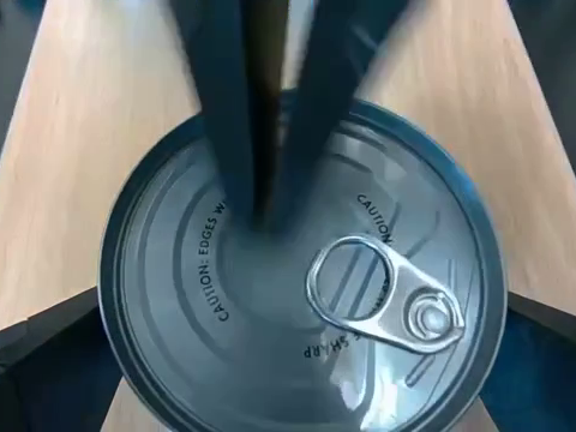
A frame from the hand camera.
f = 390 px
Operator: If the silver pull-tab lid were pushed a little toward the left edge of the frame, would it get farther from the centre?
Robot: no
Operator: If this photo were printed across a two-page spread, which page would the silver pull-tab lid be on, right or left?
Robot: right
